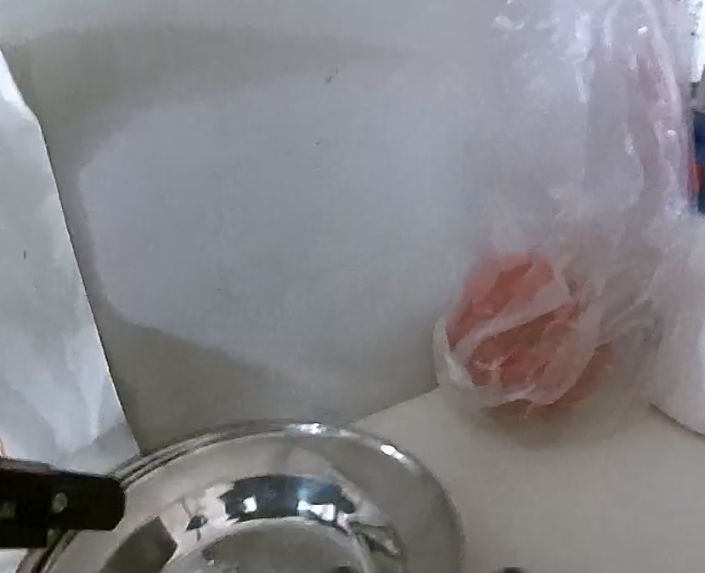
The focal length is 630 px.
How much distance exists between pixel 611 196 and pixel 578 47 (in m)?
0.05

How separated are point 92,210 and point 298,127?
87 mm

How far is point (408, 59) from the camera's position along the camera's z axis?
10.19 inches

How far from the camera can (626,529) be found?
20.3 cm

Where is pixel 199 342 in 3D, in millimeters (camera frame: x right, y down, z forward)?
(-66, 22, 264)

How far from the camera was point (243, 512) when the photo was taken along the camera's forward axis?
8.86 inches

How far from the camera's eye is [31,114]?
0.20 metres

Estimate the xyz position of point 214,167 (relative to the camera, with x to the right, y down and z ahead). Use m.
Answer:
(-0.055, -0.048, 0.244)

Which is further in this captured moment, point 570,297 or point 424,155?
point 424,155

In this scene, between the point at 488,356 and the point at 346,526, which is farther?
the point at 488,356

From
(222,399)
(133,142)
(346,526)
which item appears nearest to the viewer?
(346,526)

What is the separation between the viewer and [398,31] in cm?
25.3

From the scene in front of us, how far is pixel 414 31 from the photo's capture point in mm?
255

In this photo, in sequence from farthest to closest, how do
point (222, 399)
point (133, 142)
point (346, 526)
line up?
point (222, 399), point (133, 142), point (346, 526)

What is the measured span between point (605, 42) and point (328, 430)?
17.4cm

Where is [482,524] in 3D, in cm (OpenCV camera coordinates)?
(4.9, 8.9, 22.2)

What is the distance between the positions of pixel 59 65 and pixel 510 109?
0.536 ft

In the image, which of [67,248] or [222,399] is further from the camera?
[222,399]

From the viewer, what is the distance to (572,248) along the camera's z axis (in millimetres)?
211

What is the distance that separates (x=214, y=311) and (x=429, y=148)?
0.380ft

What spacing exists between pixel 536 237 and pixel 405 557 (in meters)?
0.12

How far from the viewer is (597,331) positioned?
227mm

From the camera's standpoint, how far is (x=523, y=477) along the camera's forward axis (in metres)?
0.24
